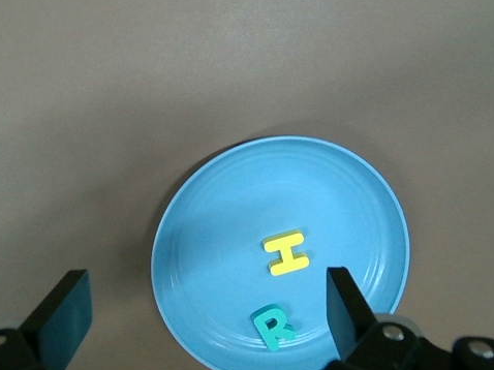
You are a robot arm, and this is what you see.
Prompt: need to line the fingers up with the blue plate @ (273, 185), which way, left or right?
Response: From what I can see, right.

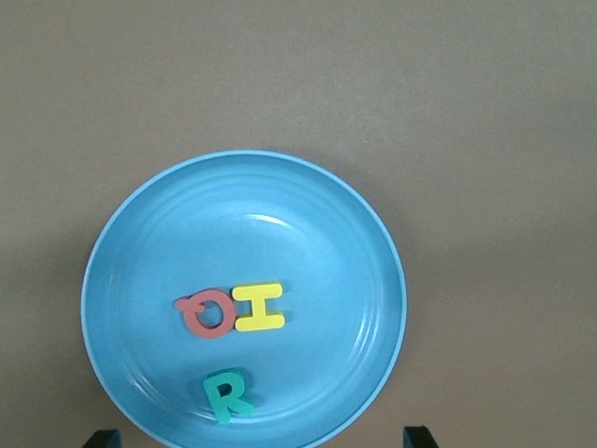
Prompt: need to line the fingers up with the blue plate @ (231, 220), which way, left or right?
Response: From what I can see, left.

